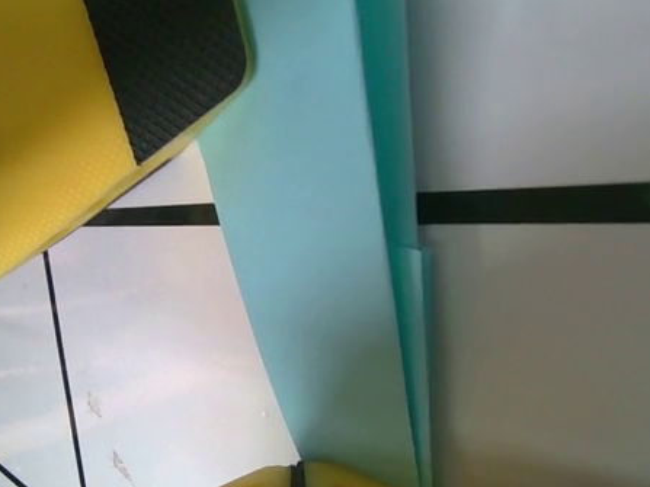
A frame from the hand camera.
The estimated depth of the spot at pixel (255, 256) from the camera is 9 centimeters.
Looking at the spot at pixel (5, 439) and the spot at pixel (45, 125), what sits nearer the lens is the spot at pixel (45, 125).
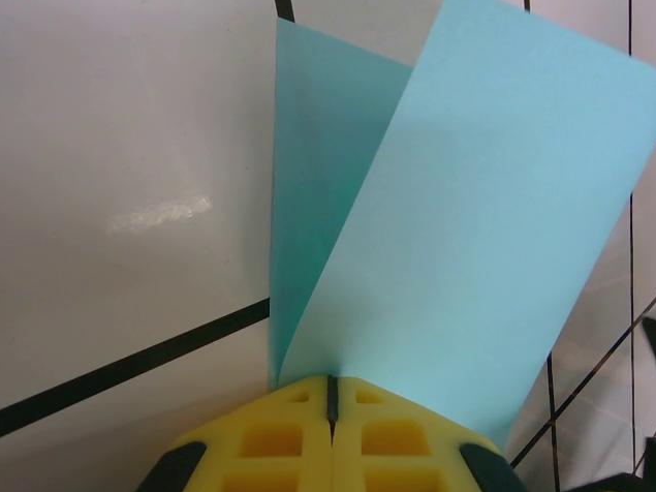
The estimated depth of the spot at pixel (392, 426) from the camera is 7 centimeters.
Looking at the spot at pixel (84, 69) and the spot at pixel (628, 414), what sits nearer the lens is the spot at pixel (84, 69).
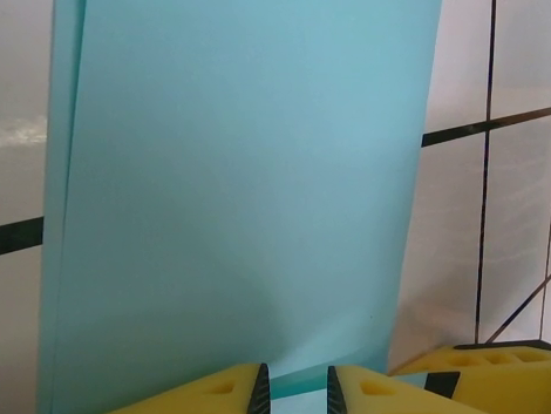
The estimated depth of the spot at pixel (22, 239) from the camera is 7 centimeters.
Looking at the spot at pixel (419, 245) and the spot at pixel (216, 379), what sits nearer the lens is the spot at pixel (216, 379).
